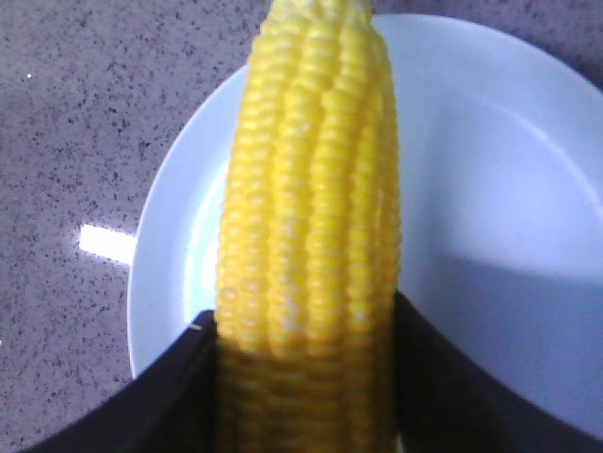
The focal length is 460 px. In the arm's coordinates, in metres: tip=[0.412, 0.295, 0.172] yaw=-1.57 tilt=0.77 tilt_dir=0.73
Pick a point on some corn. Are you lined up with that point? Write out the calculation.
Corn: pixel (308, 268)
Spot straight below the gripper: (310, 343)
Error right in the image ≈ 0.017 m
Error up in the image ≈ 0.016 m
Image right, in the arm's axes = (cos(yaw), sin(yaw)) = (cos(-1.57), sin(-1.57)) = (0.001, -1.000)
Image up, in the arm's axes = (-sin(yaw), cos(yaw)) = (1.000, 0.001)
Move = error right × image right + error up × image up = 0.017 × (0.001, -1.000) + 0.016 × (1.000, 0.001) = (0.016, -0.017) m
Goal = tip + move = (0.412, 0.295) + (0.016, -0.017) = (0.428, 0.278) m
Distance to move = √(0.016² + (-0.017)²) = 0.023 m
Lined up (within 0.02 m)? 0.023 ≥ 0.02, so no
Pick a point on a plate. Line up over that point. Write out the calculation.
Plate: pixel (501, 125)
Spot straight below the gripper: (310, 343)
Error right in the image ≈ 0.044 m
Error up in the image ≈ 0.057 m
Image right, in the arm's axes = (cos(yaw), sin(yaw)) = (cos(-1.57), sin(-1.57)) = (0.001, -1.000)
Image up, in the arm's axes = (-sin(yaw), cos(yaw)) = (1.000, 0.001)
Move = error right × image right + error up × image up = 0.044 × (0.001, -1.000) + 0.057 × (1.000, 0.001) = (0.057, -0.044) m
Goal = tip + move = (0.412, 0.295) + (0.057, -0.044) = (0.469, 0.251) m
Distance to move = √(0.057² + (-0.044)²) = 0.072 m
Lined up to begin with (within 0.02 m)? 0.072 ≥ 0.02, so no
